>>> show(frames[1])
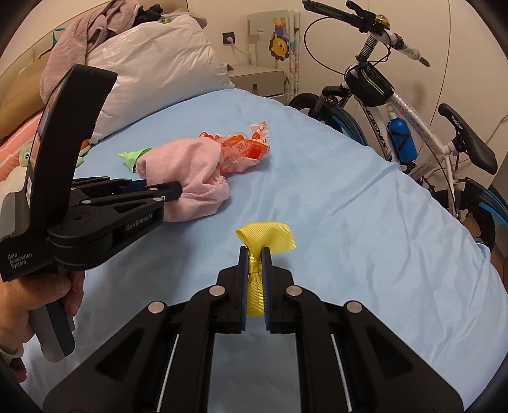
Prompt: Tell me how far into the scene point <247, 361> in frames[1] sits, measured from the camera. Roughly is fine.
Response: 12 centimeters

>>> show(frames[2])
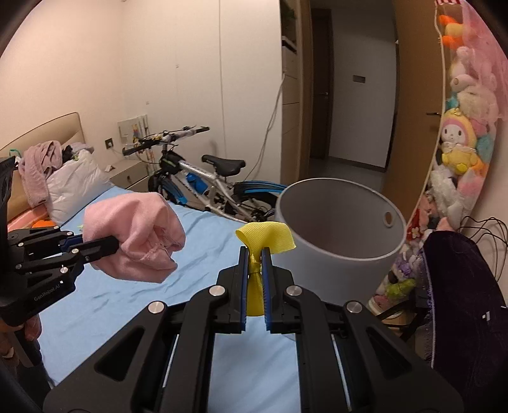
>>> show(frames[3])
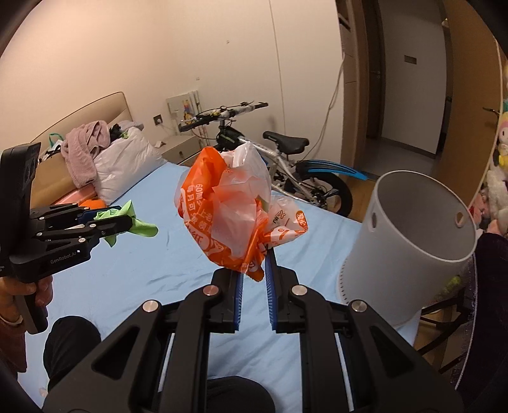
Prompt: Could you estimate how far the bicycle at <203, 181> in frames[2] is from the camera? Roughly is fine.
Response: 120 centimeters

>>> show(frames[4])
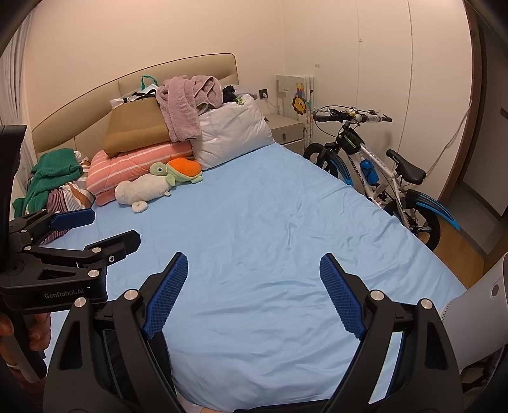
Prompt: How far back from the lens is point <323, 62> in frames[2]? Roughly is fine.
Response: 202 centimeters

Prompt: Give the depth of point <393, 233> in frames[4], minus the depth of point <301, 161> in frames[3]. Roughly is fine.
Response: -44 centimeters

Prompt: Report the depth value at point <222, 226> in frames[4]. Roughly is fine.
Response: 69 centimeters

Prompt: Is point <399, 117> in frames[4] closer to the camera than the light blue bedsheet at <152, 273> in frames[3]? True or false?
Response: false

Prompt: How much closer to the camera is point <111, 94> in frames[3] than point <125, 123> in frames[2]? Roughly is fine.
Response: 35 centimeters

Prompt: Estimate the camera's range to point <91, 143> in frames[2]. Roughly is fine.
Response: 127 centimeters

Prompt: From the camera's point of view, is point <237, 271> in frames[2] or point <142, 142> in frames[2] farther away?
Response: point <142, 142> in frames[2]

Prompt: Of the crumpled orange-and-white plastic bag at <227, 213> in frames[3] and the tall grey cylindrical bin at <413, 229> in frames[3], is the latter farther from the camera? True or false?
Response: true

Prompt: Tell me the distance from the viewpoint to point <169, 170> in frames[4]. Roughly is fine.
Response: 86 centimeters

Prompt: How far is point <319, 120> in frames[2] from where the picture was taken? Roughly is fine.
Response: 249 centimeters

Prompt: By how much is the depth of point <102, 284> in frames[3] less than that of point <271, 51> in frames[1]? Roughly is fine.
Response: 45 centimeters

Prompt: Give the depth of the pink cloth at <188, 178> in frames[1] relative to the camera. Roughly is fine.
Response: 18 centimeters

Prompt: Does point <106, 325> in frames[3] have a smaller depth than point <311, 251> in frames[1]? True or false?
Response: false

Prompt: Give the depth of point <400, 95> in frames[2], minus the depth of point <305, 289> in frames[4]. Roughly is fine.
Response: 52 centimeters

